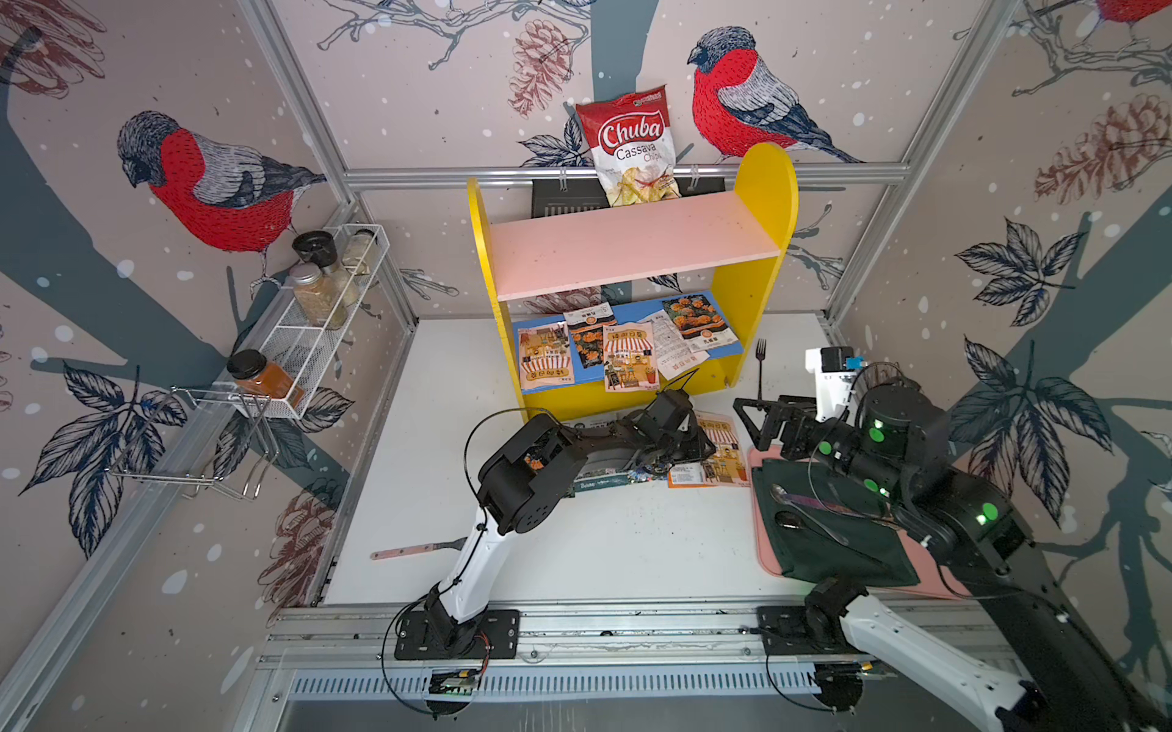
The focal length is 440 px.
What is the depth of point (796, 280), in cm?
122.2
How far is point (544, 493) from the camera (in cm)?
53.8
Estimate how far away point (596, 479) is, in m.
0.926
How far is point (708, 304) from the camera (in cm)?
105.7
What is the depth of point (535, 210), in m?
0.946
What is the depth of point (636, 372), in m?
0.928
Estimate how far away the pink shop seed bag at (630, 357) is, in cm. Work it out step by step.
Actual size ≈ 11.2 cm
Edge pixels: (604, 360), (656, 354)
Size in the image = √((656 − 604)² + (360 − 354)²) = 52 px
Depth = focal length × actual size ÷ size in the image = 440 × 11.2 ÷ 52 = 94.8 cm
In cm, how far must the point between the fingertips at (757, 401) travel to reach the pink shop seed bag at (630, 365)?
34.6
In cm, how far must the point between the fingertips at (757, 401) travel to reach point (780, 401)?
4.7
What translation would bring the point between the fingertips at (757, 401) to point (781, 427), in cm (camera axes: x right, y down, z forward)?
-0.2, 2.3, -8.8
